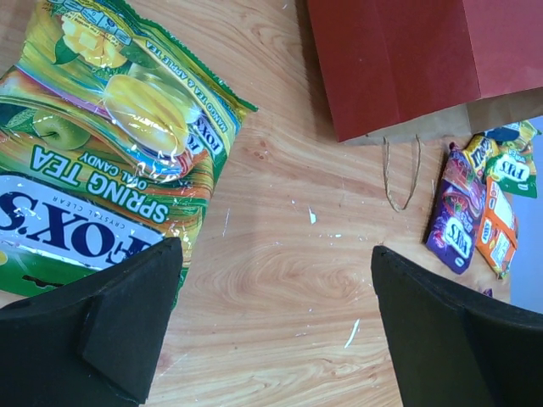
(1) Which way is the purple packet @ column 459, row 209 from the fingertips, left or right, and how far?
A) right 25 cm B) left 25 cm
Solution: A) right 25 cm
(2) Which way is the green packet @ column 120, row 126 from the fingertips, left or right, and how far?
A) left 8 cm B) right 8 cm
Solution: A) left 8 cm
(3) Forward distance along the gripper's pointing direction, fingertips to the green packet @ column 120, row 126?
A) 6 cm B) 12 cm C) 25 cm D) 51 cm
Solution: A) 6 cm
